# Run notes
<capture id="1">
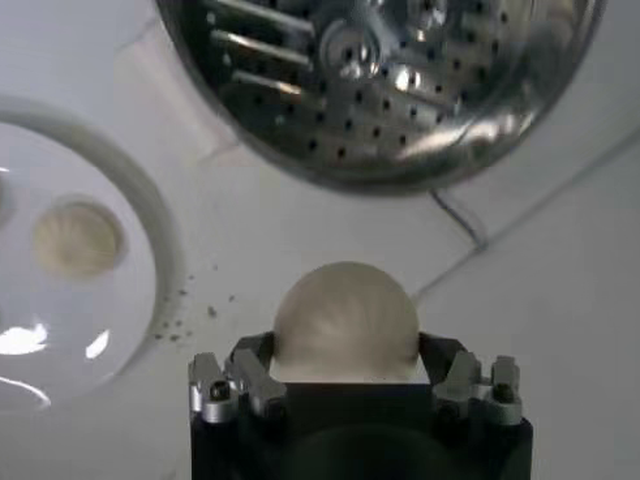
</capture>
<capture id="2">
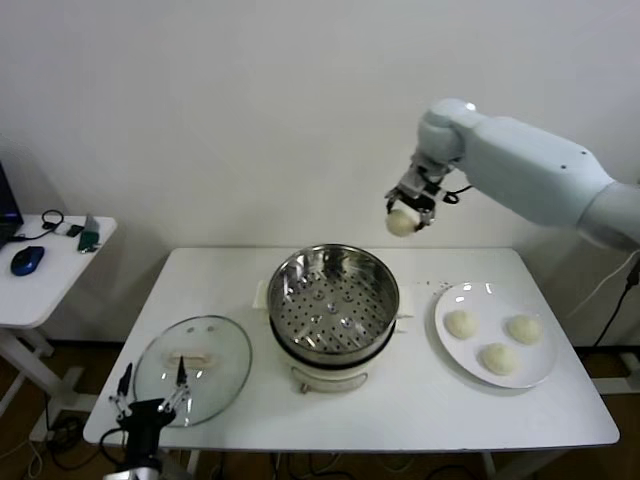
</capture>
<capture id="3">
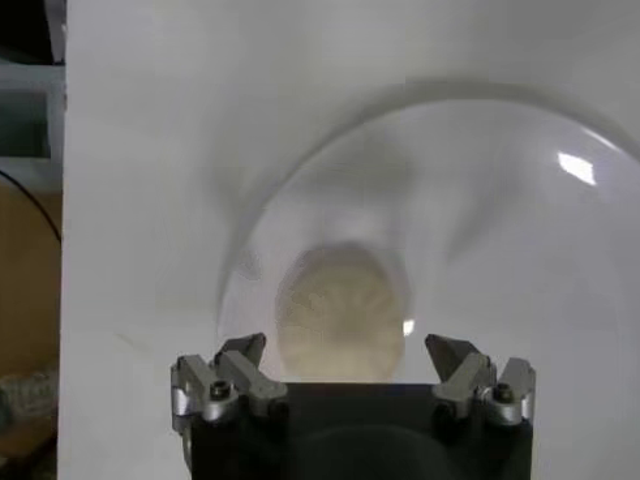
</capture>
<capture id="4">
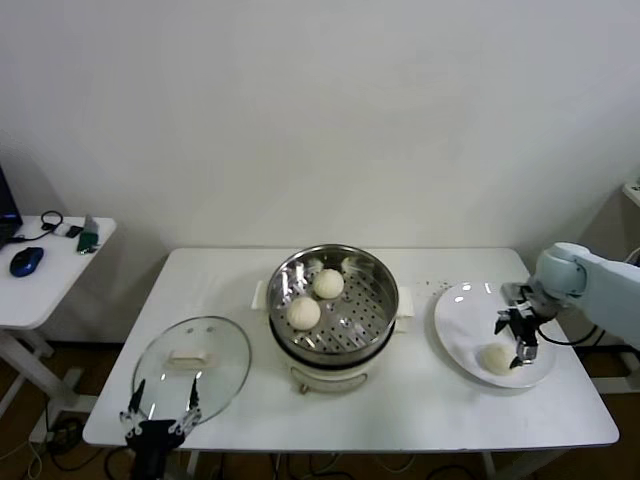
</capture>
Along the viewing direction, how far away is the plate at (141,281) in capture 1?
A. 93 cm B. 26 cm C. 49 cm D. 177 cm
C
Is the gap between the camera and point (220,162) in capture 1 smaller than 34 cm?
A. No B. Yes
A
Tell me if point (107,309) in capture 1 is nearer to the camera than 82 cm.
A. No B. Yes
B
